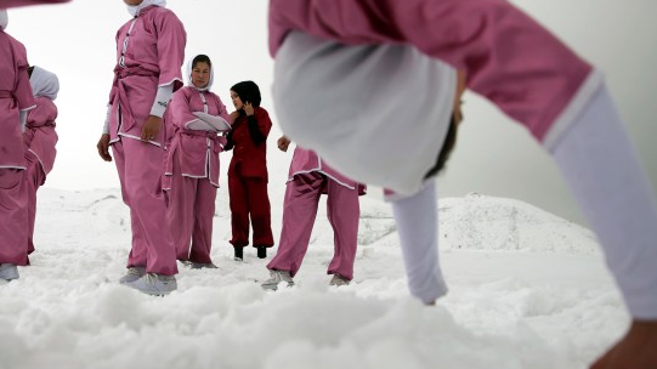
> What's the camera depth reading for the pink uniform trousers at (145,204)?
11.7 feet
> How far off is the pink uniform trousers at (145,204) from pixel (164,35)?
2.9 feet
> What is the distance between the camera and pixel (419,148)?
5.8 feet
> closer to camera: pixel (164,35) or pixel (418,69)?
pixel (418,69)
> Find the distance between pixel (418,69) and pixel (419,148).
0.6 feet
> camera to pixel (347,128) distance pls
5.8 feet
